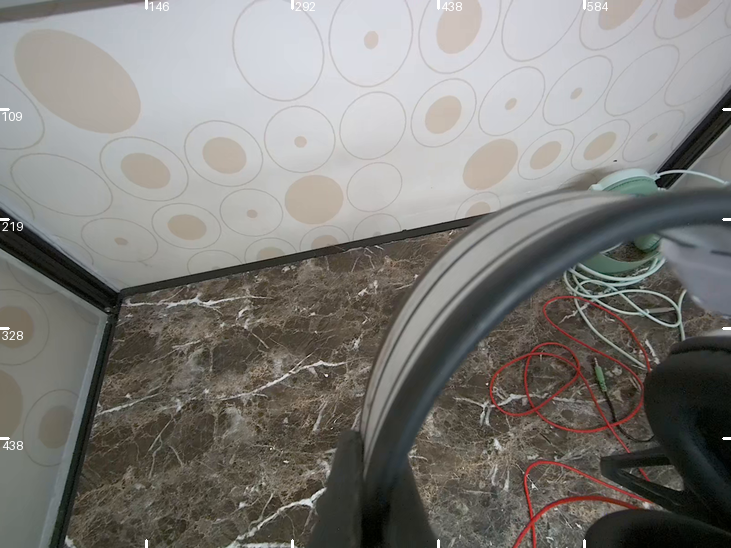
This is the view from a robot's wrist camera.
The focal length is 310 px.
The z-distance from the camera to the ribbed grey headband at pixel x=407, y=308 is 3.2 inches.
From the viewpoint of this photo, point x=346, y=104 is 16.9 inches away.
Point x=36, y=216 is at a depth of 18.1 inches.
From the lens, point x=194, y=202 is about 19.7 inches away.
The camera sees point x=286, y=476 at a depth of 16.6 inches.
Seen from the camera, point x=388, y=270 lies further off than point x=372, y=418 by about 20.0 inches.
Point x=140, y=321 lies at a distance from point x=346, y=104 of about 19.5 inches.
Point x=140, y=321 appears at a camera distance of 21.8 inches.
